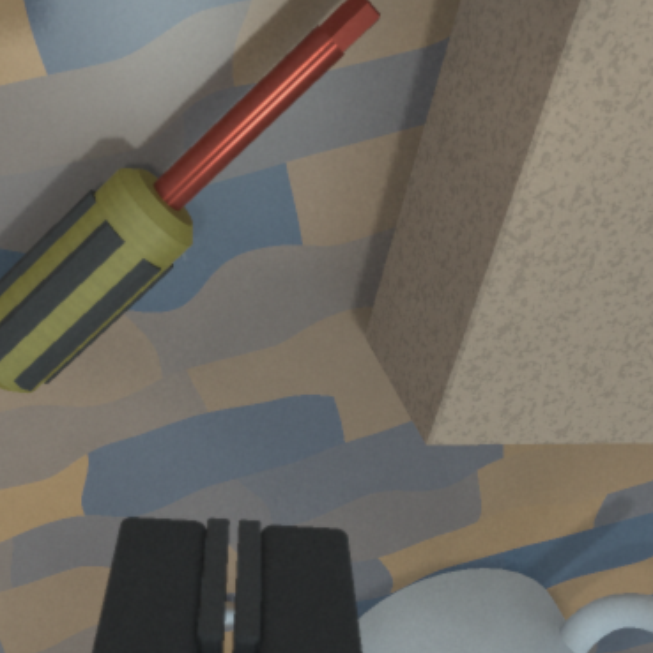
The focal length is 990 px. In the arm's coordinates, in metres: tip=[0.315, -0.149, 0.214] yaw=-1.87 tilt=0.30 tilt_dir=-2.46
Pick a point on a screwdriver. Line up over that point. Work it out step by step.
Screwdriver: at (131, 229)
Where the gripper would land: (112, 147)
Gap right in the image: about 0.001 m
Gap up in the image: about -0.008 m
Image right, in the arm's axes = (cos(yaw), sin(yaw)) = (cos(-1.87), sin(-1.87)) = (-0.295, -0.956)
Image up, in the arm's axes = (-sin(yaw), cos(yaw)) = (0.956, -0.295)
Move = gap right * image right + gap up * image up = 0.001 * (-0.295, -0.956) + (-0.008) * (0.956, -0.295) = (-0.008, 0.001) m
New position = tip + move = (0.315, -0.149) + (-0.008, 0.001) = (0.307, -0.148) m
Length of the move = sqrt((-0.008)^2 + 0.001^2) = 0.008 m
Already lined up (within 0.02 m)? 0.008 < 0.02, so yes
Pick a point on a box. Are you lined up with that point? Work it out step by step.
Box: at (636, 151)
Where the gripper would land: (112, 147)
Gap right in the image: about 0.093 m
Gap up in the image: about 0.013 m
Image right, in the arm's axes = (cos(yaw), sin(yaw)) = (cos(-1.87), sin(-1.87)) = (-0.295, -0.956)
Image up, in the arm's axes = (-sin(yaw), cos(yaw)) = (0.956, -0.295)
Move = gap right * image right + gap up * image up = 0.093 * (-0.295, -0.956) + 0.013 * (0.956, -0.295) = (-0.015, -0.093) m
New position = tip + move = (0.315, -0.149) + (-0.015, -0.093) = (0.300, -0.242) m
Length of the move = sqrt((-0.015)^2 + (-0.093)^2) = 0.094 m
Lined up (within 0.02 m)? 0.094 >= 0.02, so no
